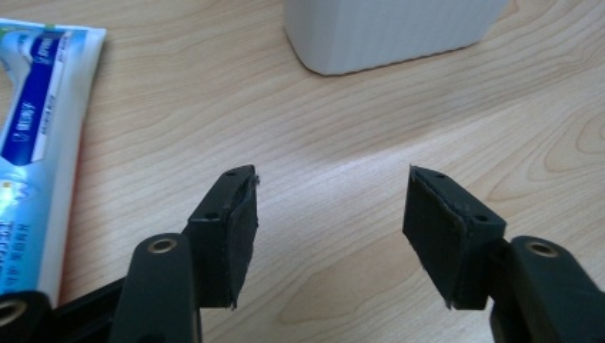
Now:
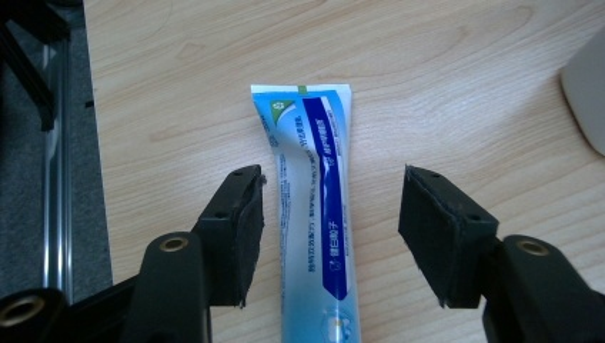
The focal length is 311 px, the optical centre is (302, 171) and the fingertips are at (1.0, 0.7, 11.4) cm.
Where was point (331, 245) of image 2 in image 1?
[20, 120]
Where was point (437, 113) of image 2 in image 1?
[188, 51]
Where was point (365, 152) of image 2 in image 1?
[118, 82]
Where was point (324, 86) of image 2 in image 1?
[77, 27]
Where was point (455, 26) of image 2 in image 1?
out of view
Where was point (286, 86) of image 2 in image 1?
[32, 23]
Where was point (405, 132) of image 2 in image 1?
[158, 66]
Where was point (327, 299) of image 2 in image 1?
[2, 167]
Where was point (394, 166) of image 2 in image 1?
[144, 91]
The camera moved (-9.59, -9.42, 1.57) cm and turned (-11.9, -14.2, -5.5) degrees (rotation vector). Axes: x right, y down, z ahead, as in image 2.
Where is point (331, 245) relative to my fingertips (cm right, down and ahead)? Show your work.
Match in image 1: (20, 120)
Lens distortion: small
Corrected for the turn = (20, 120) rotated by (11.9, 14.2, 5.5) degrees = (133, 44)
Shift in y = 44 − 245 = -201 px
Pixels from centre = 44 − 171 = -127 px
Depth = (focal length × move down − pixels from centre × move ahead) ÷ shift = (311 × (-9.42) − (-127) × 1.57) ÷ (-201) = (-2929.62 − (-199.39)) ÷ (-201) = -2730.23 ÷ (-201) = 13.6 cm
Right of the camera = (x − centre x) × depth ÷ focal length = (331 − 302) × 13.6 ÷ 311 = 1.3 cm
Down from the camera = (y − centre y) × depth ÷ focal length = (245 − 171) × 13.6 ÷ 311 = 3.2 cm
Offset = (right, down, depth) − fingertips = (1.3, 3.2, 13.6) − (1.0, 0.7, 11.4) = (0.3, 2.5, 2.2) cm
Between the fingers? no
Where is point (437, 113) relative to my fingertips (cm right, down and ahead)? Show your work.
Match in image 1: (188, 51)
Lens distortion: small
Corrected for the turn = (188, 51) rotated by (11.9, 14.2, 5.5) degrees = (278, -29)
Shift in x = 278 − 437 = -159 px
Pixels from centre = 278 − 302 = -24 px
Depth = (focal length × move right − pixels from centre × move ahead) ÷ shift = (311 × (-9.59) − (-24) × 1.57) ÷ (-159) = (-2982.49 − (-37.68)) ÷ (-159) = -2944.81 ÷ (-159) = 18.5 cm
Right of the camera = (x − centre x) × depth ÷ focal length = (437 − 302) × 18.5 ÷ 311 = 8.0 cm
Down from the camera = (y − centre y) × depth ÷ focal length = (113 − 171) × 18.5 ÷ 311 = -3.5 cm
Offset = (right, down, depth) − fingertips = (8.0, -3.5, 18.5) − (1.0, 0.7, 11.4) = (7.0, -4.2, 7.1) cm
Between the fingers? no
